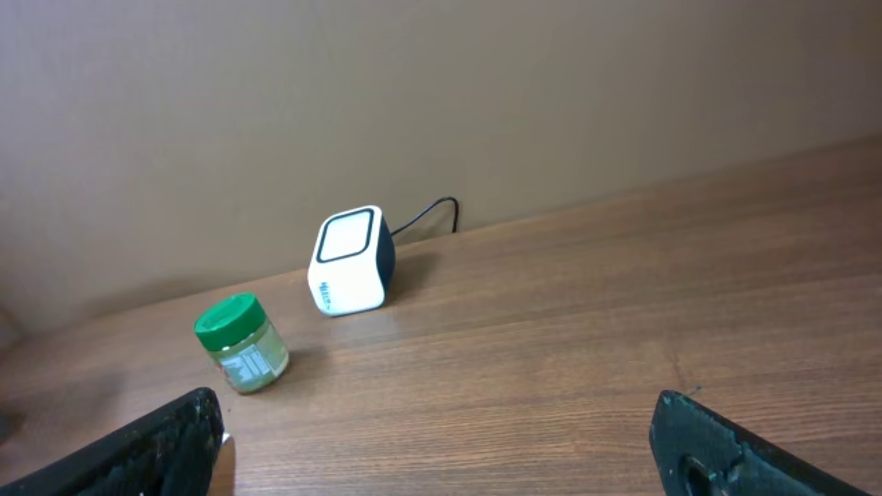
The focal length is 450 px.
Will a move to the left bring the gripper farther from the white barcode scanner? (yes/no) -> no
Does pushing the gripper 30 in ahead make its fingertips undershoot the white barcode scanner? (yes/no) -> no
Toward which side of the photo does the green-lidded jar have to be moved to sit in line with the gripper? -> right
